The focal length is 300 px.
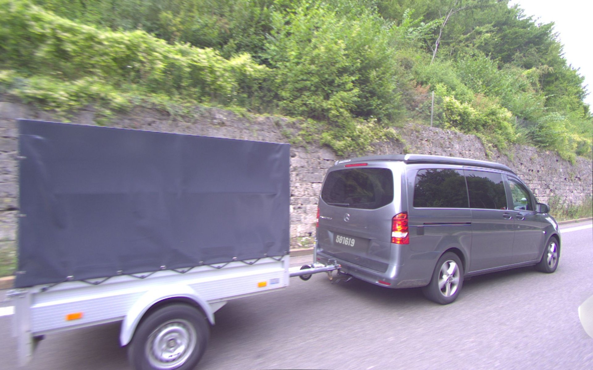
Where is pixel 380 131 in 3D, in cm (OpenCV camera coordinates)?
(277, -182, 1027)

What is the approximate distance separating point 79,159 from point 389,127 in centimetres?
958

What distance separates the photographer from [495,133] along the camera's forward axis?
14946mm

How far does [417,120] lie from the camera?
11810 mm

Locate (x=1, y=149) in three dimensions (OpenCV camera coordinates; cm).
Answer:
(-190, -24, 195)

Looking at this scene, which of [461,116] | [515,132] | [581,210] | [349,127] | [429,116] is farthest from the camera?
[581,210]

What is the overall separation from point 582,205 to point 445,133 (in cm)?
1073

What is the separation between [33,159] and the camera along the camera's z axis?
2023 millimetres

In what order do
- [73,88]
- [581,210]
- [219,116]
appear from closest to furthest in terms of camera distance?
[73,88] < [219,116] < [581,210]

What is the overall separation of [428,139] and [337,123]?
4619 millimetres

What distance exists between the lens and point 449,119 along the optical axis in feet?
47.7

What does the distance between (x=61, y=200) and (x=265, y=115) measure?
6.34 meters

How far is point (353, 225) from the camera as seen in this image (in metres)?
3.19

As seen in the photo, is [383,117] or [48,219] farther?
[383,117]

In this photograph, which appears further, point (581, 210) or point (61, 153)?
point (581, 210)

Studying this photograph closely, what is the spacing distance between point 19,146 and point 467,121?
50.8ft

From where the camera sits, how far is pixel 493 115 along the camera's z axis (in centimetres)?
1483

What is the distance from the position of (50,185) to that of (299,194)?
6.20ft

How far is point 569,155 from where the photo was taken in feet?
67.1

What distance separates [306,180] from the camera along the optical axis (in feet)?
9.75

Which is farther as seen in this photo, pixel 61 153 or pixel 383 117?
pixel 383 117

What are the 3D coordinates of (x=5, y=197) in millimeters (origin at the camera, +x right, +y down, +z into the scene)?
(-1884, 64, 1950)

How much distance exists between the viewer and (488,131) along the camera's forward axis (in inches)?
569
